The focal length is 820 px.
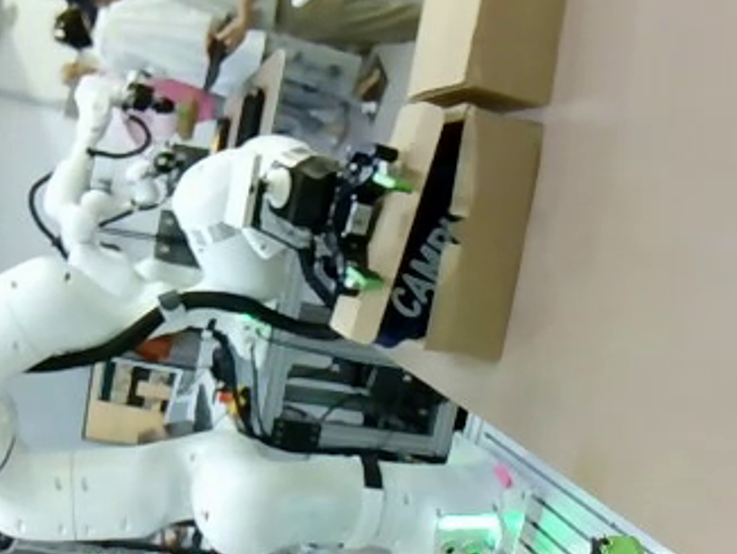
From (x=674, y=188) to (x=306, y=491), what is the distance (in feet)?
1.80

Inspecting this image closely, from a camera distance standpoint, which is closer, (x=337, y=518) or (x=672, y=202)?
(x=672, y=202)

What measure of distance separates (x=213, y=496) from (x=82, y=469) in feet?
0.56

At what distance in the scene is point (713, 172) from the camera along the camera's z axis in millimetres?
562

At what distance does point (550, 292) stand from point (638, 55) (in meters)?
0.23

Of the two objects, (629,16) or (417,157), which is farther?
(417,157)

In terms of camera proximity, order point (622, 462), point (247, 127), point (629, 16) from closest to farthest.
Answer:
point (622, 462) < point (629, 16) < point (247, 127)

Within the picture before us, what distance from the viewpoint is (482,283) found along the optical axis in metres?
0.80

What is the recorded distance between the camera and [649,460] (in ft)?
1.88

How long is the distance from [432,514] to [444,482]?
0.05 metres

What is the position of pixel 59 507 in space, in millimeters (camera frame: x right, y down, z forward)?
(-365, 270, 907)

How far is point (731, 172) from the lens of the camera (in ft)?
1.78

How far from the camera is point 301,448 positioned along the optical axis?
8.079 ft

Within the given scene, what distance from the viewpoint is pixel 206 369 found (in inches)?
119.79

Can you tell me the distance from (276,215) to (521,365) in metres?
0.29

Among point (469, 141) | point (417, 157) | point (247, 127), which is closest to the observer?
point (469, 141)

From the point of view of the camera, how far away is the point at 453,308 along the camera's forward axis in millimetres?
797

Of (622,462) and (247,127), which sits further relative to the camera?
(247,127)

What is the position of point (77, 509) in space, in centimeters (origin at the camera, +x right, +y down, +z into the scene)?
(-34.2, 27.2, 90.9)

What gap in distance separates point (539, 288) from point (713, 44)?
291 mm

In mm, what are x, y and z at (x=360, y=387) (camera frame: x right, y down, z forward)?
(-24, 353, 2639)

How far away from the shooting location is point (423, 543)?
3.211ft

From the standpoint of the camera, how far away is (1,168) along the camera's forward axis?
5.98 metres
